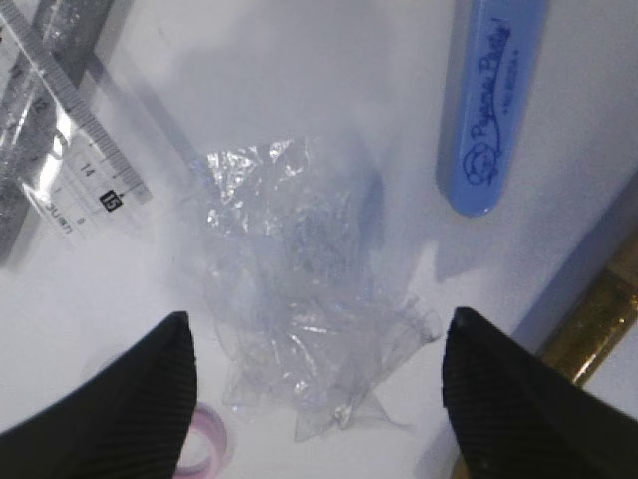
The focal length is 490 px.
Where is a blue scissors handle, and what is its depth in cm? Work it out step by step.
Pixel: (488, 100)
Endpoints: (460, 101), (524, 110)
Size in pixels = √((524 − 460)² + (110 − 101)²) = 65 px
Physical size ≈ 1.7 cm
Depth = focal length × physical size ÷ size in pixels = 490 × 1.7 ÷ 65 = 12.8 cm
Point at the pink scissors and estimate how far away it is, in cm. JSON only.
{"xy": [204, 450], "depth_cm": 17.5}
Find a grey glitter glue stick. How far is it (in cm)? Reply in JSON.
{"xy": [76, 42], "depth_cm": 13.1}
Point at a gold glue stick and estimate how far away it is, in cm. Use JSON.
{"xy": [588, 319], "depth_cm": 14.3}
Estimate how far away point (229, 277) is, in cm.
15.6
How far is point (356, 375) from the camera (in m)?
0.163
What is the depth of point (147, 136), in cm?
14.5
